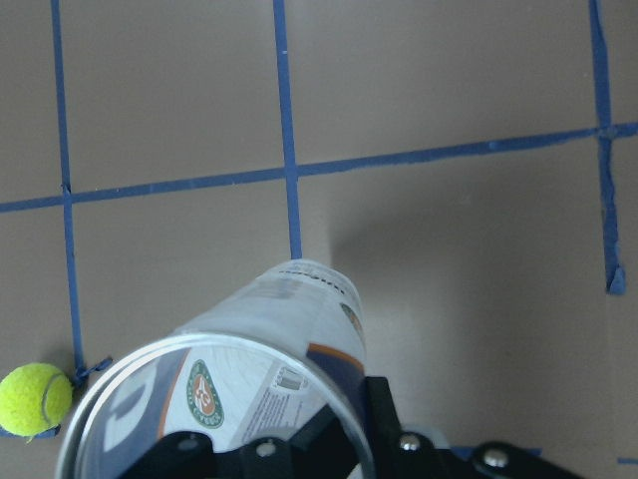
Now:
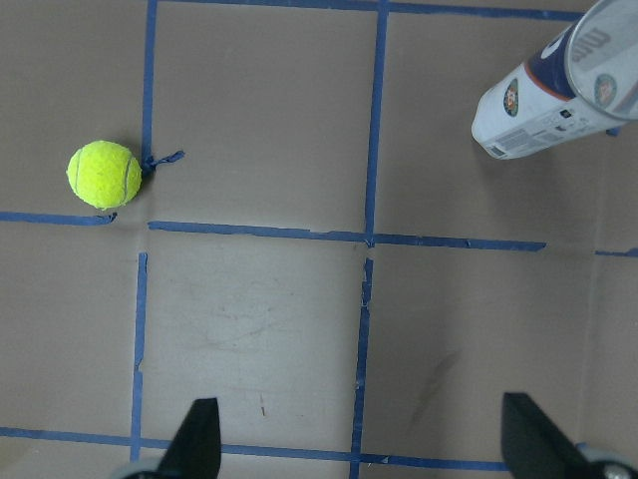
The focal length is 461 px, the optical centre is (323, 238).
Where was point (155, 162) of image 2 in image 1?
[85, 372]
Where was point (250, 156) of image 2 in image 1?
hidden
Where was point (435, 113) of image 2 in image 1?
[369, 288]
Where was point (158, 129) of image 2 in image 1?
[86, 336]
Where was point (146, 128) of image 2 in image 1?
[76, 336]
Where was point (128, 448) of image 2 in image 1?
out of view
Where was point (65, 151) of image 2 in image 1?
[12, 365]
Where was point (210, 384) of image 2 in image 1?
out of view
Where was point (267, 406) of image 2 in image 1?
out of view
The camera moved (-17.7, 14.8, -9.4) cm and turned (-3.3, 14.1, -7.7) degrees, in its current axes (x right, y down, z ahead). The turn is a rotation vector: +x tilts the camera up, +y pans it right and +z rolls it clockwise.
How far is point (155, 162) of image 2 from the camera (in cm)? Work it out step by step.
In image 1: (85, 372)
Lens distortion: small
With the camera's turn undone = (85, 372) rotated by (3.3, -14.1, 7.7) degrees = (-96, 319)
Parallax in x = -96 − 155 = -251 px
Pixels from centre = -96 − 323 = -419 px
Depth = (focal length × move right − pixels from centre × move ahead) / parallax = (461 × (-17.7) − (-419) × (-9.4)) / (-251) = (-8159.7 − 3938.6) / (-251) = -12098.3 / (-251) = 48.2 cm
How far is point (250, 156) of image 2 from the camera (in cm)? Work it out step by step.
In image 1: hidden, so can't triangulate
Depth by eye ≈ 48.6 cm
